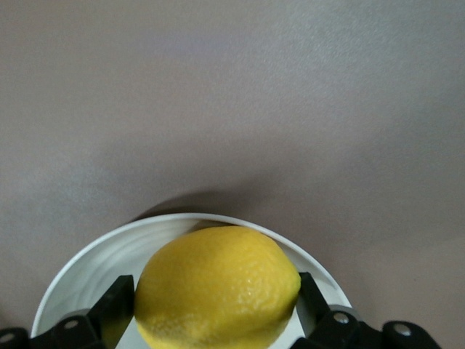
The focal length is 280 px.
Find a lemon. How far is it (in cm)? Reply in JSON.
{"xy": [219, 289], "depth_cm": 11.7}
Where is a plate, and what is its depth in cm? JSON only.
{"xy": [121, 252], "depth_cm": 16.0}
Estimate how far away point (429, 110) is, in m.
0.154
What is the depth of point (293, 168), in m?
0.163
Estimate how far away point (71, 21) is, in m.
0.153
